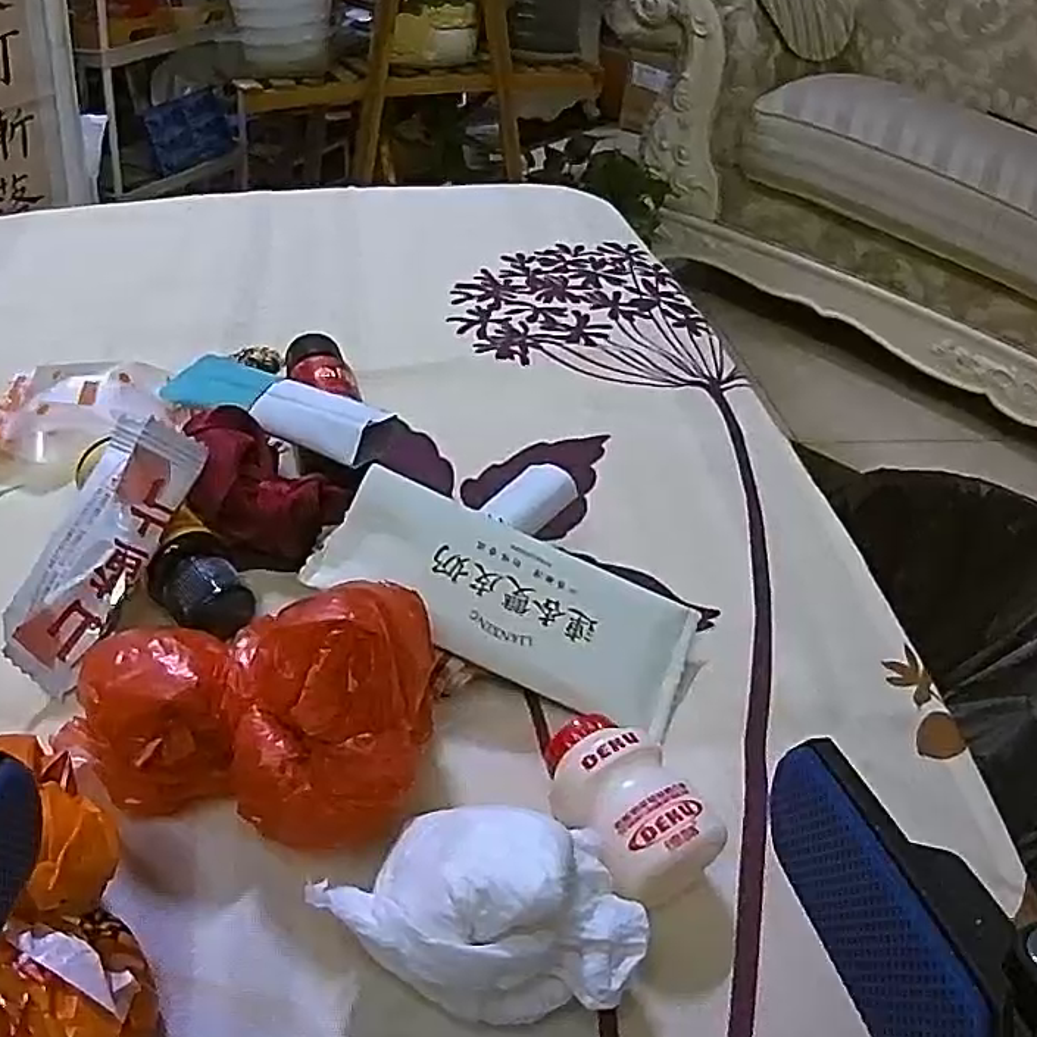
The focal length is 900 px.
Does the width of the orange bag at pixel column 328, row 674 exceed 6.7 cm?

no

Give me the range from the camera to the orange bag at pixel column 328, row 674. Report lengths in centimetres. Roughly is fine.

about 16 cm

